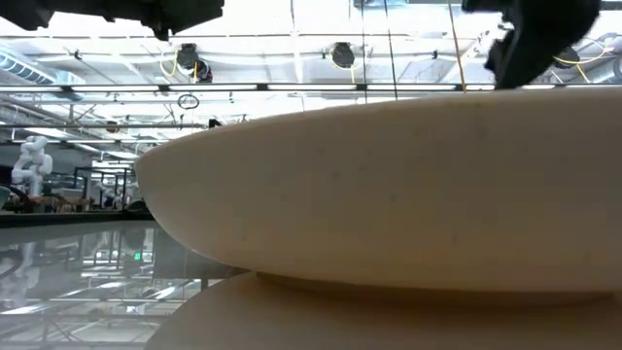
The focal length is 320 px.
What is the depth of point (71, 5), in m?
0.37
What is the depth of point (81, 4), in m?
0.37
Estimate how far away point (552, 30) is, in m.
0.26
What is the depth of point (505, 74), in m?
0.27
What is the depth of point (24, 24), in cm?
39.7
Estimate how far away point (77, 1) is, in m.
0.37
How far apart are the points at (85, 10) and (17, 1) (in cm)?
6.1
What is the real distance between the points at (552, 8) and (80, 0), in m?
0.48
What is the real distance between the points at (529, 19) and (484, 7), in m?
0.08
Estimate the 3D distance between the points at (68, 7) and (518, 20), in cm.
47.7
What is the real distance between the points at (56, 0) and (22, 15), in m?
0.06
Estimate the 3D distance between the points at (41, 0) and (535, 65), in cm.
51.2
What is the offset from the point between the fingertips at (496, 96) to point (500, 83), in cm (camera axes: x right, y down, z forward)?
-0.5, -0.8, -1.5
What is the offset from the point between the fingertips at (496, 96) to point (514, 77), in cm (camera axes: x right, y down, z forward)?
0.4, -1.2, -1.9
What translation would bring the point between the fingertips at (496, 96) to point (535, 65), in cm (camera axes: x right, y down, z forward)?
1.7, -2.0, -2.5
